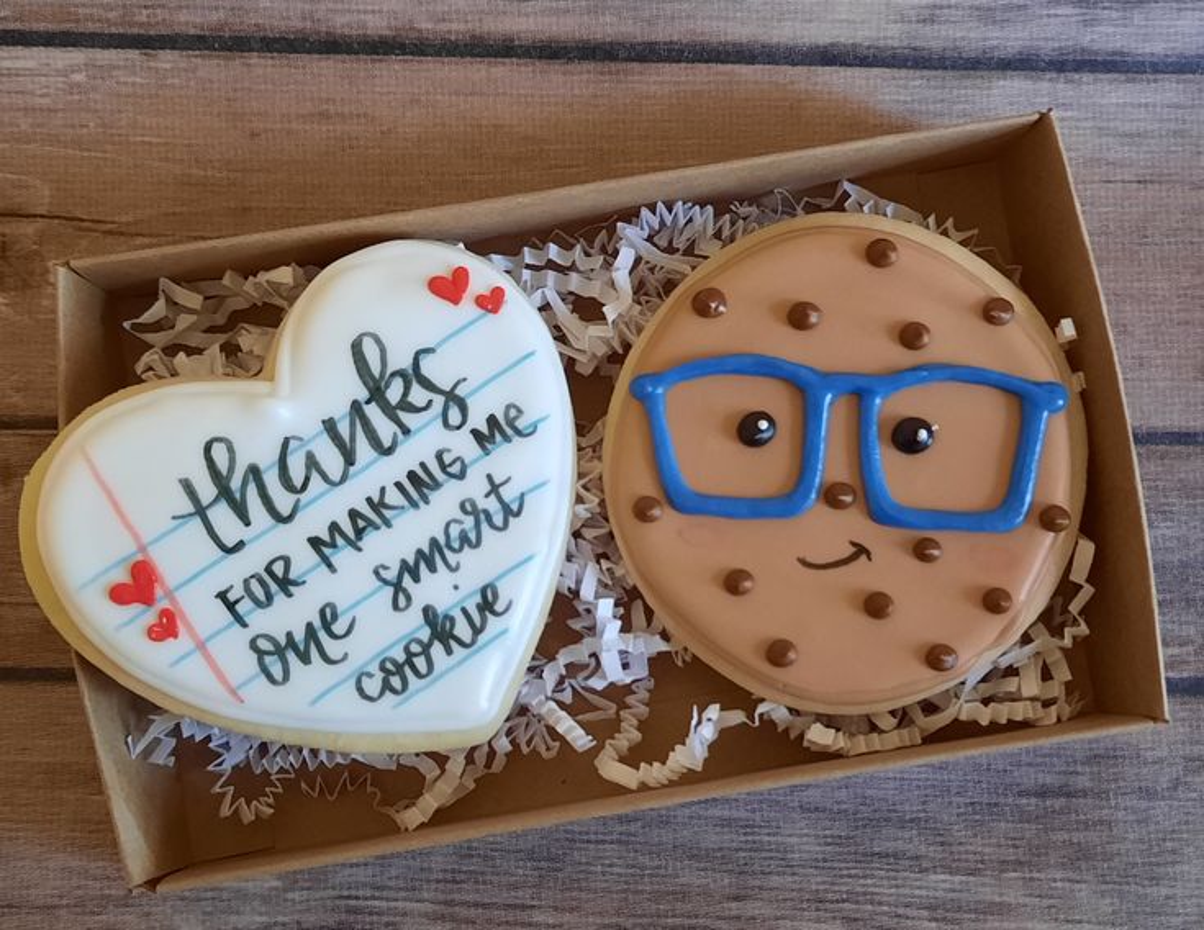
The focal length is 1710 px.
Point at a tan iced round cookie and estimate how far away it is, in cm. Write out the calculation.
Position in the image: (929, 441)
Endpoints: (841, 711), (850, 220)
Size in the image = sqrt((850 - 841)^2 + (711 - 220)^2) = 491 px
Real size ≈ 8.5 cm
Distance = focal length * real size / size in the image = 1710 * 8.5 / 491 = 29.6 cm
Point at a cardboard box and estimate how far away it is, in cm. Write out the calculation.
Position in the image: (746, 760)
Endpoints: (82, 686), (1106, 351)
Size in the image = sqrt((1106 - 82)^2 + (686 - 351)^2) = 1077 px
Real size ≈ 18.8 cm
Distance = focal length * real size / size in the image = 1710 * 18.8 / 1077 = 29.8 cm
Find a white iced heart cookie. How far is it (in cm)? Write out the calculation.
Position in the image: (326, 513)
Endpoints: (71, 641), (567, 395)
Size in the image = sqrt((567 - 71)^2 + (641 - 395)^2) = 554 px
Real size ≈ 9.2 cm
Distance = focal length * real size / size in the image = 1710 * 9.2 / 554 = 28.4 cm
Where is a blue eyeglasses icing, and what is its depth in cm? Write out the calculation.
Position in the image: (867, 429)
Endpoints: (651, 426), (1041, 449)
Size in the image = sqrt((1041 - 651)^2 + (449 - 426)^2) = 391 px
Real size ≈ 6.7 cm
Distance = focal length * real size / size in the image = 1710 * 6.7 / 391 = 29.3 cm
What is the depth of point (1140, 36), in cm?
32.2
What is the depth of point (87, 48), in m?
0.32
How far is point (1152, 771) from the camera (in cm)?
31.3
